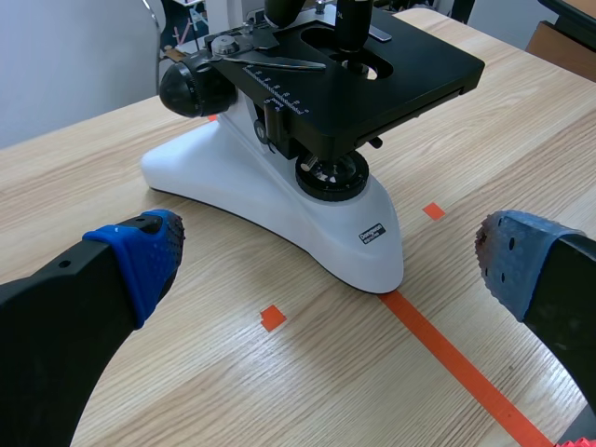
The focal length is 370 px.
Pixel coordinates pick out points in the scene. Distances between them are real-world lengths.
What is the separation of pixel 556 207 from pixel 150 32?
4.784 ft

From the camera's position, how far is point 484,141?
0.488 m

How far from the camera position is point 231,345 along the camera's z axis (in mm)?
309

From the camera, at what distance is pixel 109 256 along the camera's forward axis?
84mm

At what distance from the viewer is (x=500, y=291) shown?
0.106 m

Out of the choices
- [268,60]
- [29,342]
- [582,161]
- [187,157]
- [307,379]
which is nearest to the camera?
[29,342]

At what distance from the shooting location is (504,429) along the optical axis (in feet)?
0.894

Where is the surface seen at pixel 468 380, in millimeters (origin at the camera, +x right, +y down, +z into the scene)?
(136, 122, 295)

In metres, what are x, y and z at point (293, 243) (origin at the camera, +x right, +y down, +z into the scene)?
(-0.008, 0.014, 0.376)

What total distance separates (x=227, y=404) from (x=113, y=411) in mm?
87

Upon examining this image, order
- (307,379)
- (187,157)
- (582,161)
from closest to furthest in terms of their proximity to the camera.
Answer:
(307,379) → (187,157) → (582,161)

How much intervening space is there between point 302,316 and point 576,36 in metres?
0.925

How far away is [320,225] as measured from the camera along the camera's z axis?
1.026 ft

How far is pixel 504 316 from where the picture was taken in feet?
1.083

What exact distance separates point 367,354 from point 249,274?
0.131 meters

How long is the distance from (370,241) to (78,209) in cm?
31.9

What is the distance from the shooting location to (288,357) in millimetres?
304

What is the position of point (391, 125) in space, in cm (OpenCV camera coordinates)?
(5.6, -6.6, 22.8)

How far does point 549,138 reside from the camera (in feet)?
1.624

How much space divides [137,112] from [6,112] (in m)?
0.696

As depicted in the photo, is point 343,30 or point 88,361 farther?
point 343,30

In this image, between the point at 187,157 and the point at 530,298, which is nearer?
the point at 530,298

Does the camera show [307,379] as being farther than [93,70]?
No
